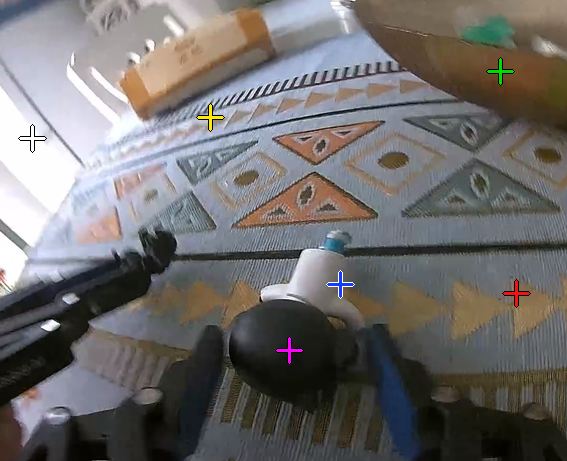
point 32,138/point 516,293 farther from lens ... Point 32,138
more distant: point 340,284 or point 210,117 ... Point 210,117
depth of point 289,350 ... 9.5 cm
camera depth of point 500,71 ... 10.8 cm
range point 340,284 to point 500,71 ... 12.1 cm
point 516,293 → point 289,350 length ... 9.4 cm
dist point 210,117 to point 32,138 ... 95.3 cm
